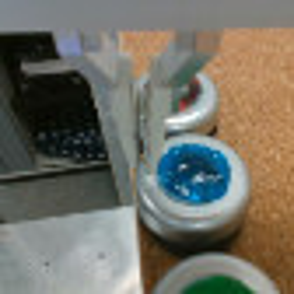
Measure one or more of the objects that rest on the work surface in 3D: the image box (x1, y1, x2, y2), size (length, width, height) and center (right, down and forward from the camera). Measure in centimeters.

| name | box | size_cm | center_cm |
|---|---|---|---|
| silver jar with blue top | [136, 133, 248, 248] | [6.6, 6.0, 4.4] | [3.0, 2.9, 22.4] |

